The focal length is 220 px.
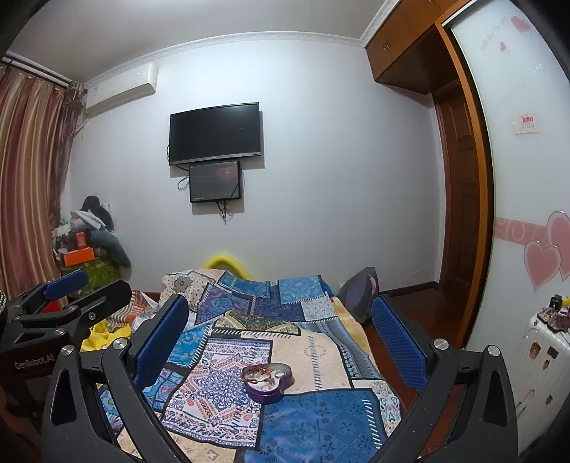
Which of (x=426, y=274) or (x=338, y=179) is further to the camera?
(x=426, y=274)

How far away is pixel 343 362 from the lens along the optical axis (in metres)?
0.42

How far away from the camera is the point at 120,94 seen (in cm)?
131.1

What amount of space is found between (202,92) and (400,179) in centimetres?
185.0

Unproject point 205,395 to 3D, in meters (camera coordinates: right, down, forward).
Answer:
(-0.137, 0.303, 0.321)

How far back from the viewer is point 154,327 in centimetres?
8.4

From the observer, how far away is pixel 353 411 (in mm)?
265

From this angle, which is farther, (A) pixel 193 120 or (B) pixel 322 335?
(A) pixel 193 120

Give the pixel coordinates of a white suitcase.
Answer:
(534,360)

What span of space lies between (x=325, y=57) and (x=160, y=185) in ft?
5.99

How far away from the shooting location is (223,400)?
32.2 centimetres

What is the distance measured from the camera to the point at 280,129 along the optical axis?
1.56 meters

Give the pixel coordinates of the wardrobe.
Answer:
[517,178]

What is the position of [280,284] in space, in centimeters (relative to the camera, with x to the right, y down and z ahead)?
(1.8, 23.6, 104.1)

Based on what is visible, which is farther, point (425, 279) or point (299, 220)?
point (425, 279)

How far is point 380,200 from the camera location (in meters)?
1.69

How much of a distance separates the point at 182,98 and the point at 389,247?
7.264ft

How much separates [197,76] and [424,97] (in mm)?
2209

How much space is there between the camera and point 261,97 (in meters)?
1.51
